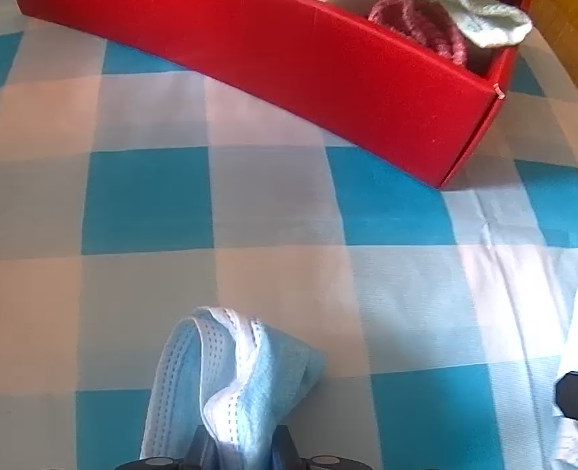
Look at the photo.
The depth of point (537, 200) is 25 cm.
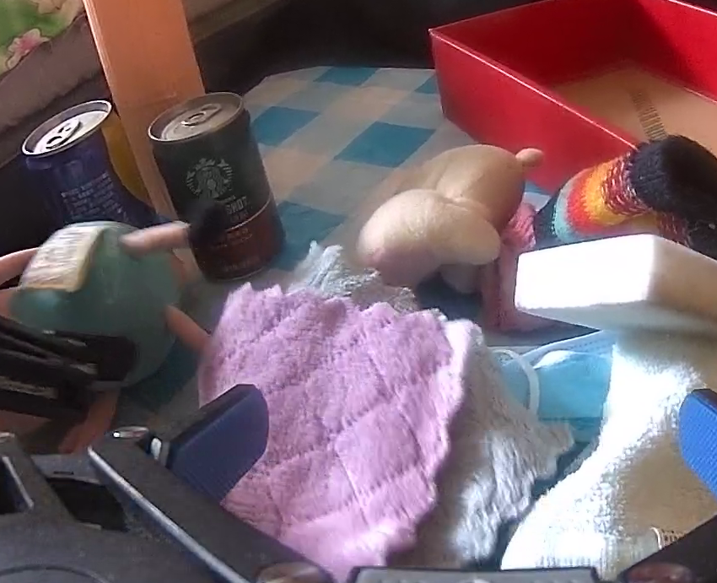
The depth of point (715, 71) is 38 cm.
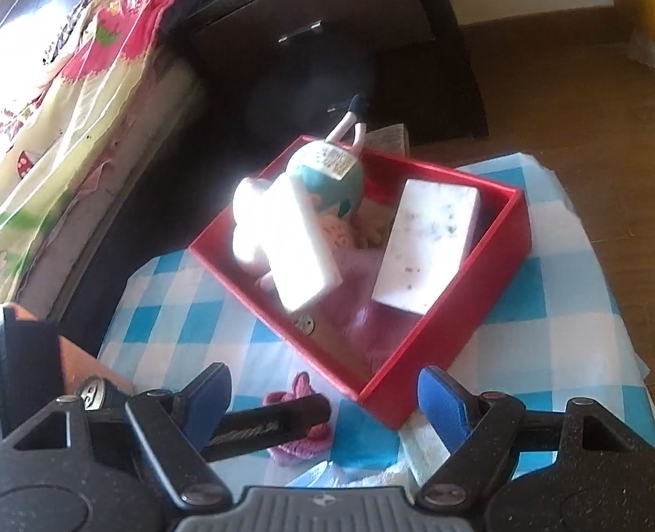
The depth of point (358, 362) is 31 cm.
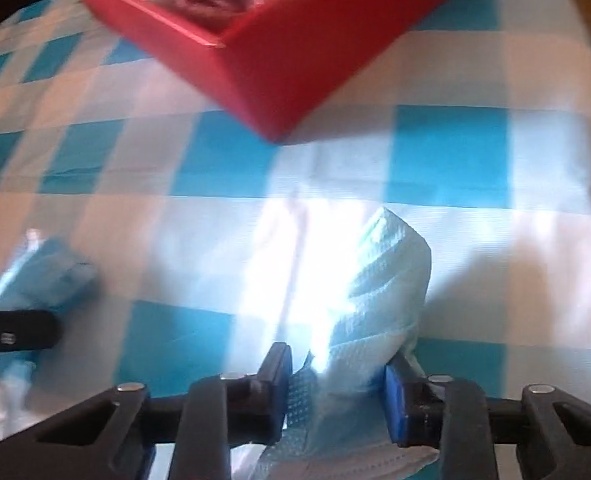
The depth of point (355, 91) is 23 cm.
